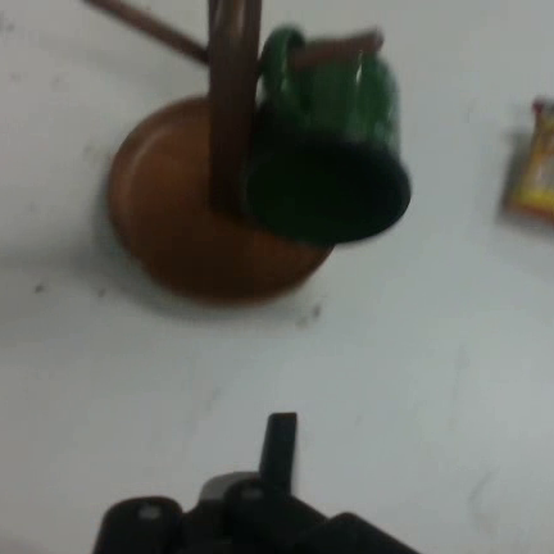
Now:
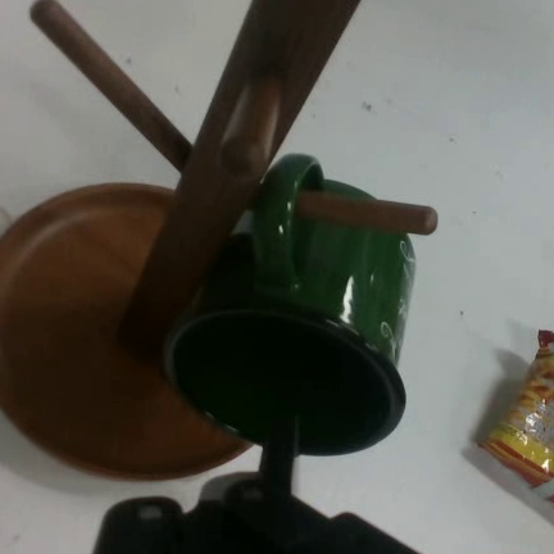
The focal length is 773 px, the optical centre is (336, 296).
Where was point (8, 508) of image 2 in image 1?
[184, 339]
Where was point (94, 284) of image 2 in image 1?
[183, 180]
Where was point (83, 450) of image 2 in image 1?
[218, 290]
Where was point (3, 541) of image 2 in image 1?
[189, 359]
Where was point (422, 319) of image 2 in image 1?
[436, 128]
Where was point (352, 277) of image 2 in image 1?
[346, 100]
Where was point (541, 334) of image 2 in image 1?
[534, 105]
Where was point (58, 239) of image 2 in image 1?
[148, 157]
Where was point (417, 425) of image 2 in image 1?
[452, 208]
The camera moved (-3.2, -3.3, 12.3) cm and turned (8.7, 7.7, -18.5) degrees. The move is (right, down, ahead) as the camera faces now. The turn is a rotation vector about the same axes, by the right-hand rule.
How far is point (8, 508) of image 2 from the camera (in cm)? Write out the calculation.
Match in image 1: (184, 339)
Lens distortion: small
With the camera's turn undone = (184, 339) rotated by (-8.7, -7.7, 18.5) degrees = (45, 390)
Disparity in y = 390 - 508 = -118 px
Pixels from centre = 390 - 296 = 94 px
Depth = (focal length * move down - pixels from centre * move ahead) / disparity = (773 * (-3.3) - 94 * 12.3) / (-118) = (-2550.9 - 1156.2) / (-118) = -3707.1 / (-118) = 31.4 cm
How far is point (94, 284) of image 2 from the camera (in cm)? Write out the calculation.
Match in image 1: (183, 180)
Lens distortion: small
With the camera's turn undone = (183, 180) rotated by (-8.7, -7.7, 18.5) degrees = (104, 235)
Disparity in y = 235 - 284 = -49 px
Pixels from centre = 235 - 296 = -61 px
Depth = (focal length * move down - pixels from centre * move ahead) / disparity = (773 * (-3.3) - (-61) * 12.3) / (-49) = (-2550.9 - (-750.3)) / (-49) = -1800.6 / (-49) = 36.7 cm
